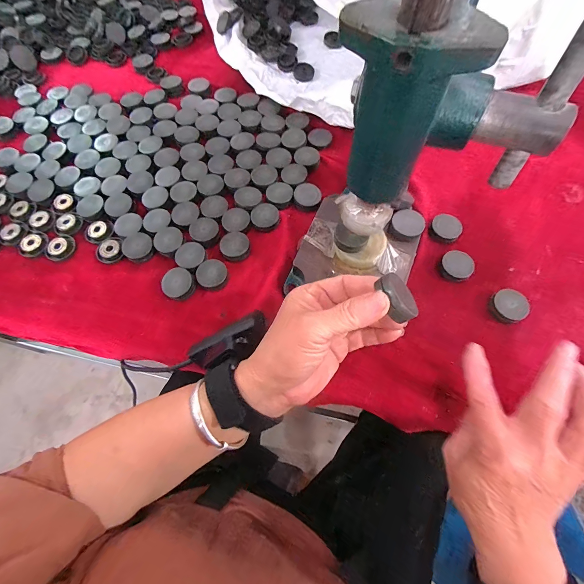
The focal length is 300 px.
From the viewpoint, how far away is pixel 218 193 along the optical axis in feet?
1.20

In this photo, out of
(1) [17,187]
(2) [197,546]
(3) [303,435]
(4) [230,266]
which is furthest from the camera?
(3) [303,435]

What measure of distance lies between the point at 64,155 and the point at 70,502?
0.41 meters

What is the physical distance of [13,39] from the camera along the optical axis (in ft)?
1.63

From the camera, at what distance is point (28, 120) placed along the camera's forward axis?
0.43m

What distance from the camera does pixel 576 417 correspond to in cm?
19.9

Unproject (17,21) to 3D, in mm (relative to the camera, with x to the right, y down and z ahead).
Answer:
(-460, -452, 499)

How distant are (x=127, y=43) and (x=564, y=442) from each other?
2.495 feet

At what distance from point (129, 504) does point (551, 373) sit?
12.45 inches

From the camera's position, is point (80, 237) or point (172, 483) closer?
point (172, 483)

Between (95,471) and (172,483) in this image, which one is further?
(172,483)

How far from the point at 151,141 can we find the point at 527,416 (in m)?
0.50

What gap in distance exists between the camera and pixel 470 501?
0.716 ft

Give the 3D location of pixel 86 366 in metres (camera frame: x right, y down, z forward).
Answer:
(-0.719, 0.261, 1.045)

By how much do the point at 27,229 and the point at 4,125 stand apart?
0.20 metres

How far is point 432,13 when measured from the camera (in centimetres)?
12.6

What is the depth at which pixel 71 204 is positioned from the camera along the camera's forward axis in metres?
0.37

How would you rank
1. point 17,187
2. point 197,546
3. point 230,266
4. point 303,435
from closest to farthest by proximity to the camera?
point 197,546 < point 230,266 < point 17,187 < point 303,435

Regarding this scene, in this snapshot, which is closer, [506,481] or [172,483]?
[506,481]

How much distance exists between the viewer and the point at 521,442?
0.20 meters

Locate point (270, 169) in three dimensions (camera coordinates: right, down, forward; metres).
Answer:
(-0.028, -0.154, 0.374)

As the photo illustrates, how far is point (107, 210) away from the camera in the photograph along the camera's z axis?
0.36 m

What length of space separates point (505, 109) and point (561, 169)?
316 mm
